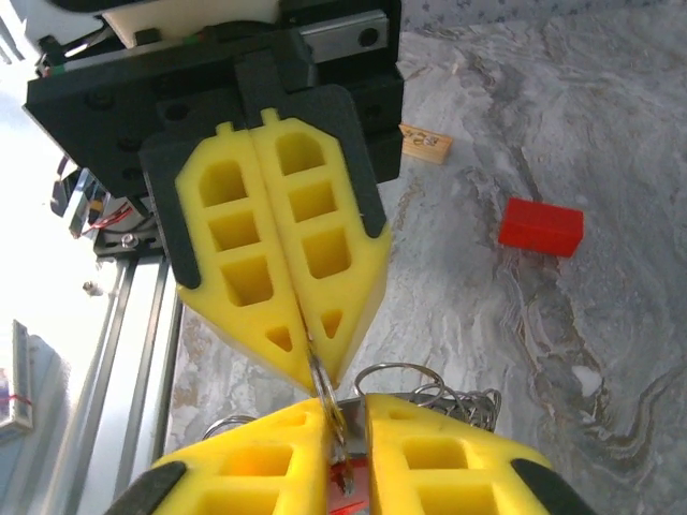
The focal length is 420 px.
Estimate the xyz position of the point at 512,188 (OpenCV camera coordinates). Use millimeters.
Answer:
(162, -67, 403)

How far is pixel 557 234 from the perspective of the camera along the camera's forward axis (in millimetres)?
333

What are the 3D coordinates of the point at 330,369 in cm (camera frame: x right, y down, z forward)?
(-0.3, 2.5, 9.3)

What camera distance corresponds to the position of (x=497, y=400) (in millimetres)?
276

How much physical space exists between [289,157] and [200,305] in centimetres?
4.0

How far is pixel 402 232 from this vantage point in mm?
377

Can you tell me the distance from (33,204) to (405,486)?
0.498 meters

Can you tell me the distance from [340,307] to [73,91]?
84 millimetres

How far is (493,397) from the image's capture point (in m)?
0.285

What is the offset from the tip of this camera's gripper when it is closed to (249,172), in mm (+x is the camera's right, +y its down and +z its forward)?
(-23, -55, 3)

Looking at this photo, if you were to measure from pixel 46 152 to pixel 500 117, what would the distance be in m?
0.518

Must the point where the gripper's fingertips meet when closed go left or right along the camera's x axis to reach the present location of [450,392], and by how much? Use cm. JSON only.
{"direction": "right", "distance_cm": 6.9}

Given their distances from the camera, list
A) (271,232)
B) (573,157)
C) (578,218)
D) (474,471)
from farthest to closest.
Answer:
1. (573,157)
2. (578,218)
3. (271,232)
4. (474,471)

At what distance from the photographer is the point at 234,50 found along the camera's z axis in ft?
0.346

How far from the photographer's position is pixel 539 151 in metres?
0.432

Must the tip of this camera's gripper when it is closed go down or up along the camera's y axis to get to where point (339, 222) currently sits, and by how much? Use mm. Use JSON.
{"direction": "up", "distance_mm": 43}

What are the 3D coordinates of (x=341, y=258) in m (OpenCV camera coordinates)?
(-0.001, 0.000, 0.102)

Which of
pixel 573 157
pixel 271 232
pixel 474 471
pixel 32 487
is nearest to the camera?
pixel 474 471

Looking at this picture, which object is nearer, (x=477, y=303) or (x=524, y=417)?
(x=524, y=417)

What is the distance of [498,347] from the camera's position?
1.007 ft

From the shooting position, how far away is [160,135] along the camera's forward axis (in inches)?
3.98

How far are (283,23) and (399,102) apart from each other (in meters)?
0.044

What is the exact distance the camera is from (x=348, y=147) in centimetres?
9.8

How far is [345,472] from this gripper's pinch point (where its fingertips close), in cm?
1.1

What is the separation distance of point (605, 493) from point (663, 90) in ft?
1.532

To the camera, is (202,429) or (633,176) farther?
(633,176)
